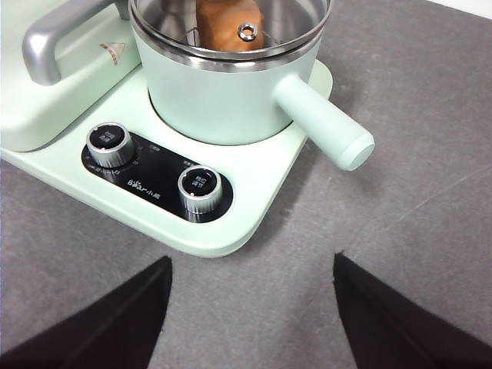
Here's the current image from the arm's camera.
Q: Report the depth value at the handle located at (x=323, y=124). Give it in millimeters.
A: approx. 247 mm
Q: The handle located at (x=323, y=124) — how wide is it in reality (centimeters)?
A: approx. 2.9 cm
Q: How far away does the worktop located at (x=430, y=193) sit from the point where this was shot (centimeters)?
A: approx. 36.5 cm
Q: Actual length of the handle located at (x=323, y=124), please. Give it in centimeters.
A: approx. 8.6 cm
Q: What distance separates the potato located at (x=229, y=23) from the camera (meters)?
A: approx. 0.283 m
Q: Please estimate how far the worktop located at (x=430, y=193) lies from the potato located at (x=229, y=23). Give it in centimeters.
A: approx. 26.2 cm
